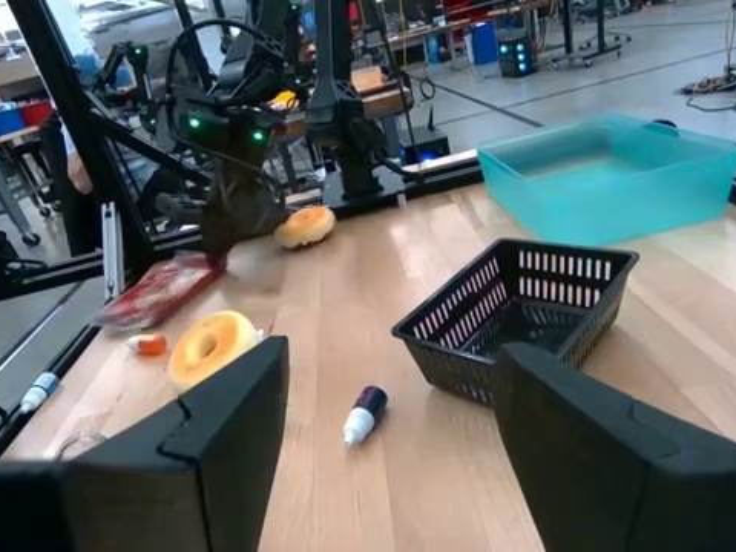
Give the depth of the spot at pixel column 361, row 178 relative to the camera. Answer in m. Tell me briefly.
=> 0.734 m.
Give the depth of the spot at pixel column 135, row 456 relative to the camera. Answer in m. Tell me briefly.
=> 0.057 m.
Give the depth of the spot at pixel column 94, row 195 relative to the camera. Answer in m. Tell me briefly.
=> 0.770 m.
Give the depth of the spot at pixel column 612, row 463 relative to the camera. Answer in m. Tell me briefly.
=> 0.067 m.
